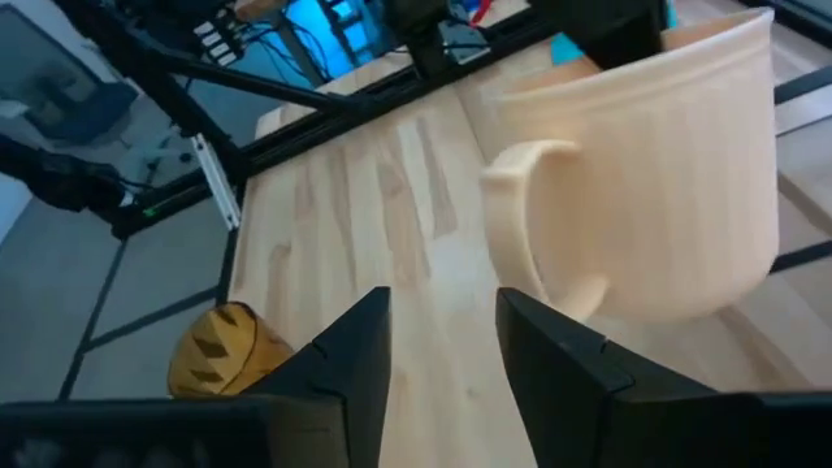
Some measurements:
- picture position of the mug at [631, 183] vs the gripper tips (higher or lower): higher
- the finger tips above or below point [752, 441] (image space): above
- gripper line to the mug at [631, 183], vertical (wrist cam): up 28 mm
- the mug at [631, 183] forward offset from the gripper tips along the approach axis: 19 mm
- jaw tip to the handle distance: 36 mm
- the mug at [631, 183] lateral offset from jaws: right 50 mm
